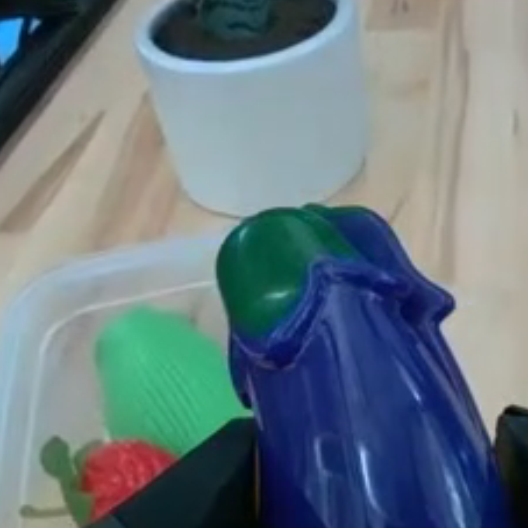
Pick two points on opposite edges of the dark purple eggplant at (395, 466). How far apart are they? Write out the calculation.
True size: about 2.7 cm
Edges: (260, 478), (494, 458)
Size in pixels = sqrt((494 - 260)^2 + (478 - 458)^2) = 235 px
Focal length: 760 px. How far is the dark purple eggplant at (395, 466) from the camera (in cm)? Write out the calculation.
Distance = focal length * true size / size in pixels = 760 * 2.7 / 235 = 8.7 cm
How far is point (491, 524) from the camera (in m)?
0.081
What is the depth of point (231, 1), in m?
0.296
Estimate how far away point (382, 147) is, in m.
0.369
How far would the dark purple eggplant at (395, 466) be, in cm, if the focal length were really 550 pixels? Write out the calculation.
Distance = focal length * true size / size in pixels = 550 * 2.7 / 235 = 6.3 cm
